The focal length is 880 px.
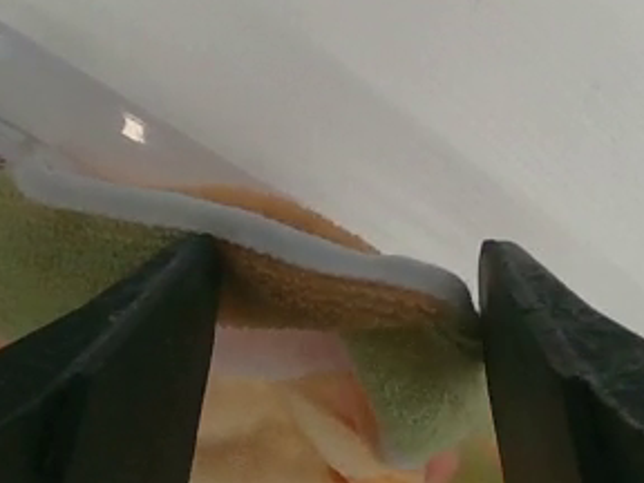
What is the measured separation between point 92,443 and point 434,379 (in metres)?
0.073

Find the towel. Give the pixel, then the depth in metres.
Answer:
(309,439), 0.243 metres

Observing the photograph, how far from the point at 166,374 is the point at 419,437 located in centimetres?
5.6

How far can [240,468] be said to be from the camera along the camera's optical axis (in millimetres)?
236

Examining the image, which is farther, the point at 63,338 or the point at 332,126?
the point at 332,126

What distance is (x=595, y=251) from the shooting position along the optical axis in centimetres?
31.7

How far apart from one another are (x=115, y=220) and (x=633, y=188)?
23.4 cm

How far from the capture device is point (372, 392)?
15.4 centimetres

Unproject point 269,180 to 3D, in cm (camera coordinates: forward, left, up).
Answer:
(27.6, 1.6, 2.0)

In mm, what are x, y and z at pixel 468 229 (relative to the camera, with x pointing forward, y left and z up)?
(300, -51, 4)

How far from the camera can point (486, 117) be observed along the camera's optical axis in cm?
29.6

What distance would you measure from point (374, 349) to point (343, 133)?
143mm

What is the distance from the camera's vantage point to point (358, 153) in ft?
0.931

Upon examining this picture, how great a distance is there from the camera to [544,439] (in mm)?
100

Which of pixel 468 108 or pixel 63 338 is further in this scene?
pixel 468 108

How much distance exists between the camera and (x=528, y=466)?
111 millimetres

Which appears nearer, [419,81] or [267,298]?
[267,298]

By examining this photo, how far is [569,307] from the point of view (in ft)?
0.353
